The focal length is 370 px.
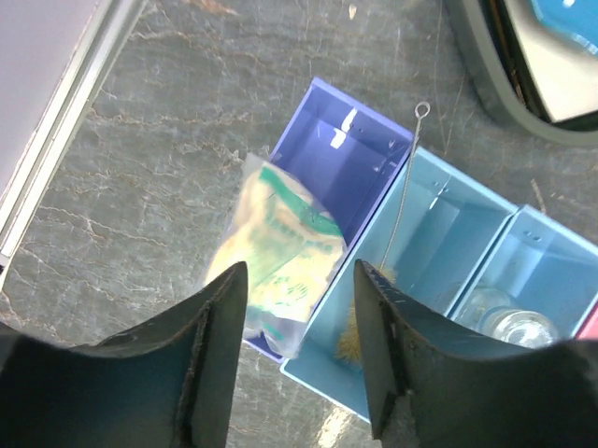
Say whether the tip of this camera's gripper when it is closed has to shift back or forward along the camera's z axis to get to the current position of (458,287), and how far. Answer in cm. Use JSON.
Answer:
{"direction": "forward", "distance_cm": 8.5}

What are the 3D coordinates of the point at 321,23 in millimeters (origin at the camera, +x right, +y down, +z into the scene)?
(14, -163, 294)

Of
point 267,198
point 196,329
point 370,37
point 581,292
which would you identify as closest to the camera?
point 196,329

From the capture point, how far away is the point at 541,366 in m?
0.037

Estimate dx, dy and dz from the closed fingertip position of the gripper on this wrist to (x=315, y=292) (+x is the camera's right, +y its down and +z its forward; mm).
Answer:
(8, 19, 56)

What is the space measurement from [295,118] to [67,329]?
10.51 inches

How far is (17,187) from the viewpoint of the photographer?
0.316 m

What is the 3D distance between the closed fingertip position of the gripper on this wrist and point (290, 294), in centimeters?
6.1

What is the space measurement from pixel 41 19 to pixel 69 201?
14.5cm

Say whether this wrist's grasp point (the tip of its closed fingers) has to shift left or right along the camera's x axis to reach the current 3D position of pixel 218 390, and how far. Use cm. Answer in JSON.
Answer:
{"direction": "left", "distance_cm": 2.2}

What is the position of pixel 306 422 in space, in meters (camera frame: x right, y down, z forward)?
(0.001, 0.169, 0.312)

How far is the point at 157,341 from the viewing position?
0.244 feet

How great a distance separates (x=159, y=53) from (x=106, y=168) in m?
0.104

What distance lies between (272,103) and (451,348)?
26.8 centimetres

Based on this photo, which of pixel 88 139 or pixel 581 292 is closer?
pixel 581 292

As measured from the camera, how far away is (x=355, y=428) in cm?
31.2

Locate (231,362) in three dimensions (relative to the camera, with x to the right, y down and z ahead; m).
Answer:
(-0.024, 0.044, 0.118)

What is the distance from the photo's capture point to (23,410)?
0.037 meters

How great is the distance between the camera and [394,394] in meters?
0.083

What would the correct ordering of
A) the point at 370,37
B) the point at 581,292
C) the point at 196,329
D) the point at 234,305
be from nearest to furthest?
1. the point at 196,329
2. the point at 234,305
3. the point at 581,292
4. the point at 370,37

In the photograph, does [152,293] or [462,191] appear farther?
[152,293]

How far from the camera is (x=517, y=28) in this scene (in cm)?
25.8

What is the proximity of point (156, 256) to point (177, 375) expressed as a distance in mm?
258

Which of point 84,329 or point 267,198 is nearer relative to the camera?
point 267,198

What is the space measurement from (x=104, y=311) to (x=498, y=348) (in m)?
0.325

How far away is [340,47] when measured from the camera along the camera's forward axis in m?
0.295

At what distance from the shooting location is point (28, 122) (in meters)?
0.318
